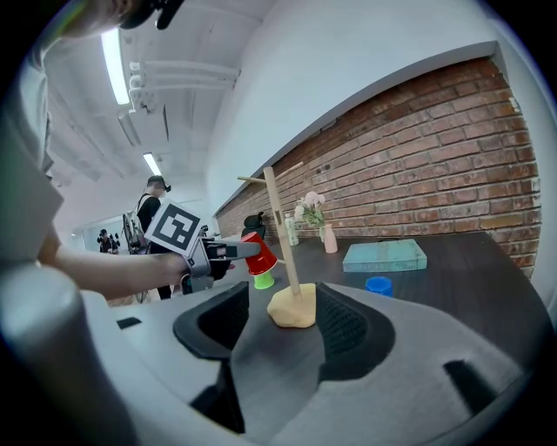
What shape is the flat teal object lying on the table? Rectangular
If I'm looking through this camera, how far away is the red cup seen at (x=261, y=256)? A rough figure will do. About 26 centimetres.
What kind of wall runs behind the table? A brick wall, white above
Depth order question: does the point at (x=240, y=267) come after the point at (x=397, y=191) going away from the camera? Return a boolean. True
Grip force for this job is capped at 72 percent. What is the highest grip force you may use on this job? The highest grip force I may use is 72 percent.
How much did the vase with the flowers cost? I can't tell the vase's price from the photo.
